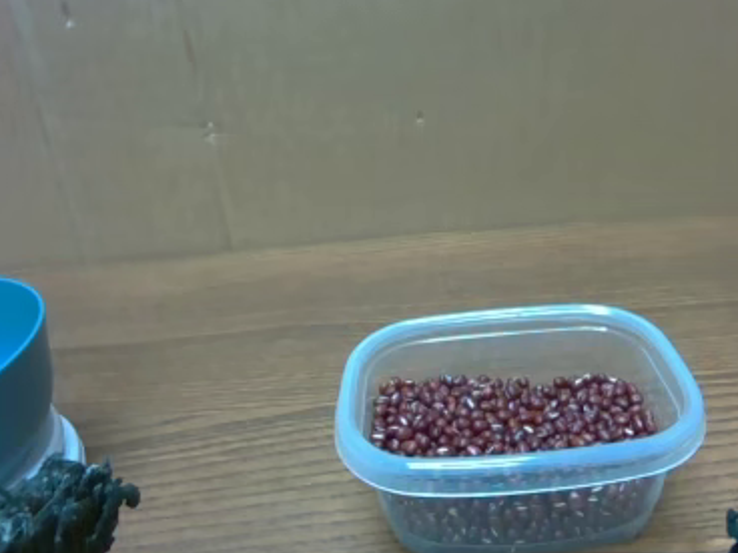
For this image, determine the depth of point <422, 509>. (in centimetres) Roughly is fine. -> 28 centimetres or so.
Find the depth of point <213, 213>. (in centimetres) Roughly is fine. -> 64 centimetres from the camera.
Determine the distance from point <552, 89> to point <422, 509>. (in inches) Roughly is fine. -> About 16 inches, straight-line.
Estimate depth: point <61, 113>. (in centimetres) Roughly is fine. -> Looks like 61 centimetres.
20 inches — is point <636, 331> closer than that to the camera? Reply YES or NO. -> YES
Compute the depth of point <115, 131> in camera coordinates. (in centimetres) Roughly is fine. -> I'd say 61 centimetres.
